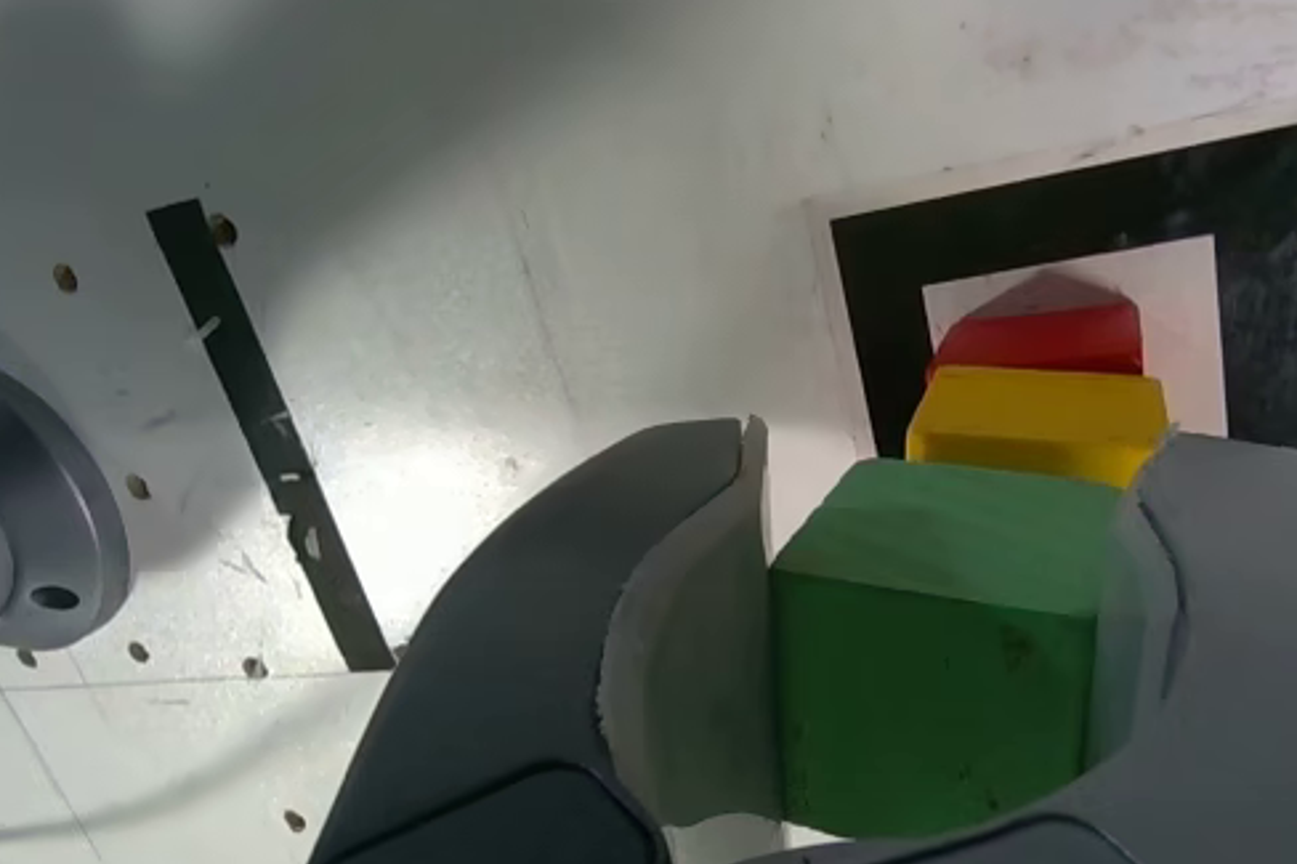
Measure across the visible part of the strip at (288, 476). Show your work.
Real span: about 14.9 cm
Edges: (171, 206), (372, 669)
Apparent span = sqrt((372 - 171)^2 + (669 - 206)^2) = 505 px
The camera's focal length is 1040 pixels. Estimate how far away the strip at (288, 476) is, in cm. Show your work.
Distance = focal length * real span / apparent span = 1040 * 14.9 / 505 = 30.7 cm
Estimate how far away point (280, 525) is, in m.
0.323
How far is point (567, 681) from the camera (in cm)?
8.0
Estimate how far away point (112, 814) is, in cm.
41.7
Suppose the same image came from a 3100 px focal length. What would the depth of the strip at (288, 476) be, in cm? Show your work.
Distance = focal length * real span / apparent span = 3100 * 14.9 / 505 = 91.5 cm
